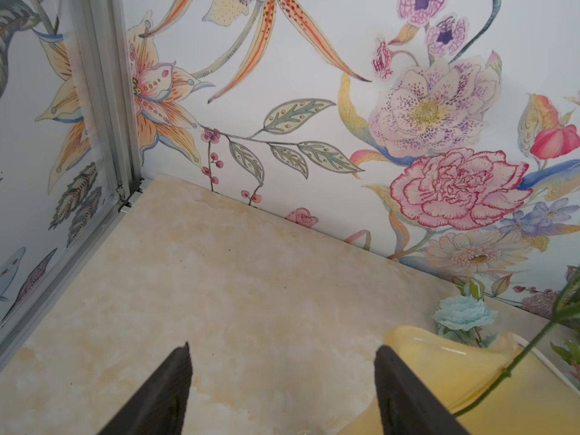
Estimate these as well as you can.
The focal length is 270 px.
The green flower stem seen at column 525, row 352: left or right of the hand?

right

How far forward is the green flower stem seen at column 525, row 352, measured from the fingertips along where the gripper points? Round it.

around 0.03 metres

